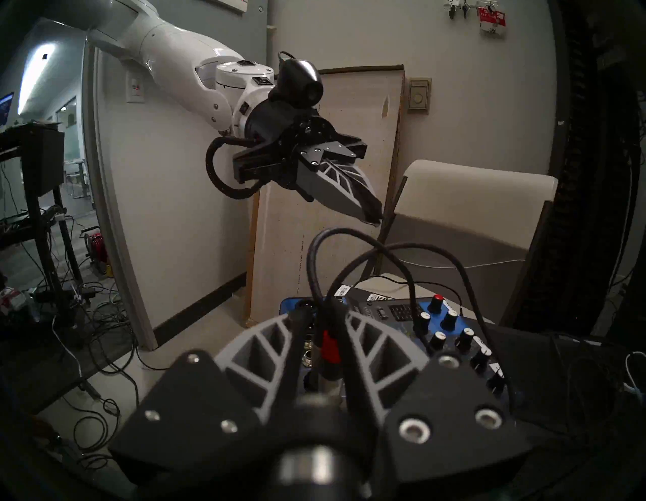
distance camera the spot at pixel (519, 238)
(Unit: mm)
589
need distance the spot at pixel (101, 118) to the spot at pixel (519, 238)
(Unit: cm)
133.1
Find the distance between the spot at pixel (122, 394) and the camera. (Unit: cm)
81.0
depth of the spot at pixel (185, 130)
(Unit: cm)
100.7
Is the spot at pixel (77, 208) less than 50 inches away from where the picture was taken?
no
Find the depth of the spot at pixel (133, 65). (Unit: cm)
72.1
